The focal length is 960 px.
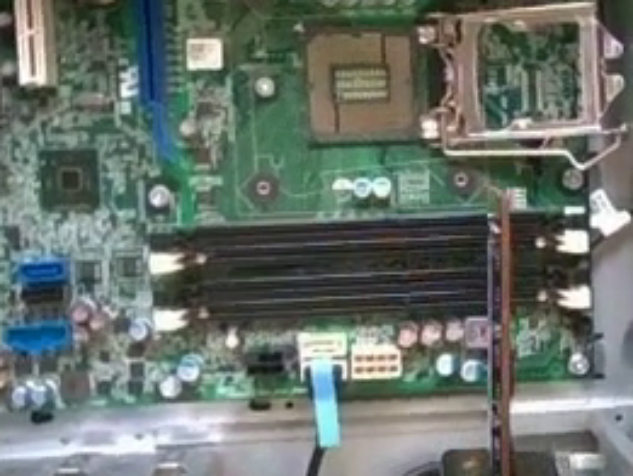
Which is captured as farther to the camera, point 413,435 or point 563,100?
point 413,435

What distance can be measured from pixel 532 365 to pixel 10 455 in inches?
8.09

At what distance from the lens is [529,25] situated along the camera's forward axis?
35.0cm

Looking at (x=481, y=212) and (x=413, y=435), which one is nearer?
(x=481, y=212)

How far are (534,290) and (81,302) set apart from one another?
17.1cm

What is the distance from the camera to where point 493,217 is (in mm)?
360

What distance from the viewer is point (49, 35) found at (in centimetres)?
36.2

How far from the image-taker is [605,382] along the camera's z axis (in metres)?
0.38

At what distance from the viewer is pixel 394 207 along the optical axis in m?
0.37

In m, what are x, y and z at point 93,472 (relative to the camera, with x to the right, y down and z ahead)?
(-0.080, 0.085, 0.360)

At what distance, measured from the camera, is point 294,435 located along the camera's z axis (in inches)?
15.38

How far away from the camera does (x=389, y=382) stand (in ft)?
1.21

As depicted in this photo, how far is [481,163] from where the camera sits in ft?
1.19

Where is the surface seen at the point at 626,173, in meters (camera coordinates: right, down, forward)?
(0.124, -0.026, 0.370)

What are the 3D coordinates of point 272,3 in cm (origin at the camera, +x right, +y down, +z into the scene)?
(-1.6, -8.8, 36.3)

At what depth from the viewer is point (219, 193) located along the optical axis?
370 millimetres

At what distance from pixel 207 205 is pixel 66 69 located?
0.237 feet

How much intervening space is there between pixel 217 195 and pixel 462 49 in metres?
0.11

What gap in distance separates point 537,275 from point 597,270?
0.03 meters

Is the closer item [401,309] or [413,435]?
[401,309]

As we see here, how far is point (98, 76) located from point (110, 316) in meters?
0.09
